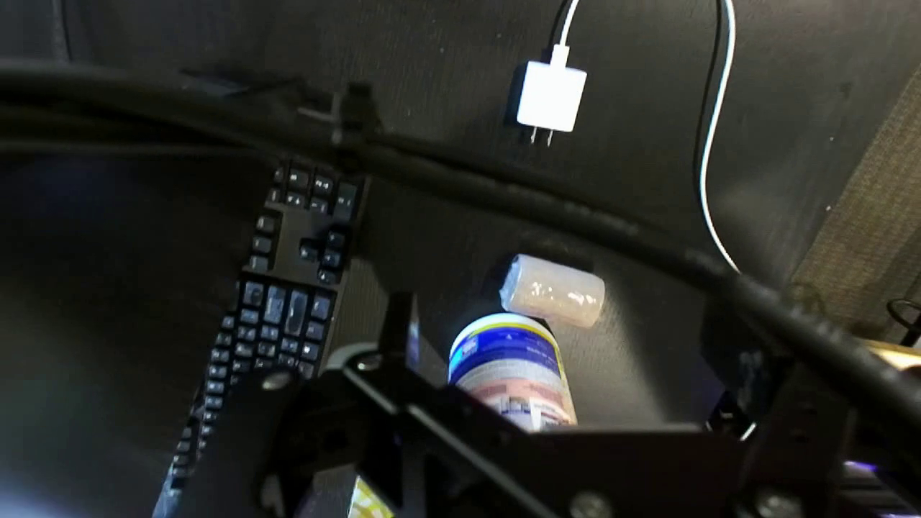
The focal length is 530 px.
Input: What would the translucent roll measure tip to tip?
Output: It's about 3.3 inches long.
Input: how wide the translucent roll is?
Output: Something like 1.9 inches.
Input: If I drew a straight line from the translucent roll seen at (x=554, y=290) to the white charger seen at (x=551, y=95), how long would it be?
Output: Close to 6.1 inches.
